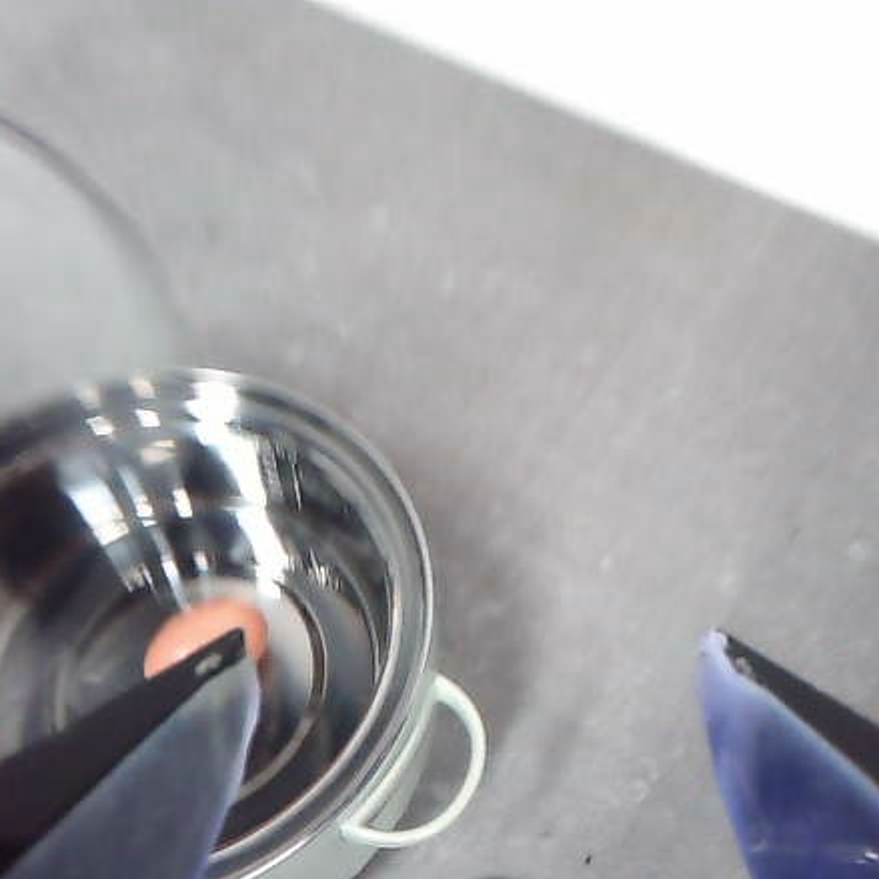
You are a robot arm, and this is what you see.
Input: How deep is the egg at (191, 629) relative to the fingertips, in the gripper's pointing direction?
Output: The egg at (191, 629): 25.0 centimetres.
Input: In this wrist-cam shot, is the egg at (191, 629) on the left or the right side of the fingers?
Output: Left, as far as I can tell.
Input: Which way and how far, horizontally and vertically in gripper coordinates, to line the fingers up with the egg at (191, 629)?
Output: It's 13.3 centimetres left and 14.5 centimetres down.
